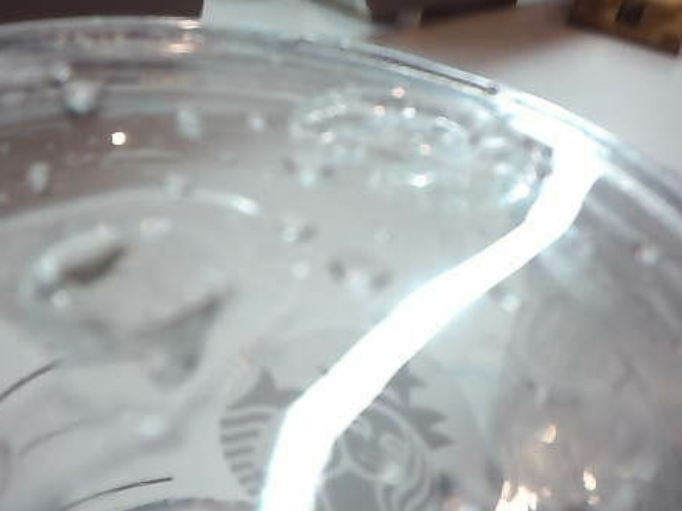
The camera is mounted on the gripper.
What is the distance between the camera and pixel [595, 73]? In mm, please. Digits only.
715
does pixel [510, 77] sit further than 1600 millimetres away from the lens
No.
How far from the camera would you say pixel [528, 13] is? In mm, please. Digits only.
879
How far into the scene is pixel [678, 123], counting from the camera? In mm, please. Digits only.
631
Depth reading at pixel [533, 23]? In mm, please. Digits only.
838
Camera-to-pixel [588, 40] range? In mm, please. Digits only.
816
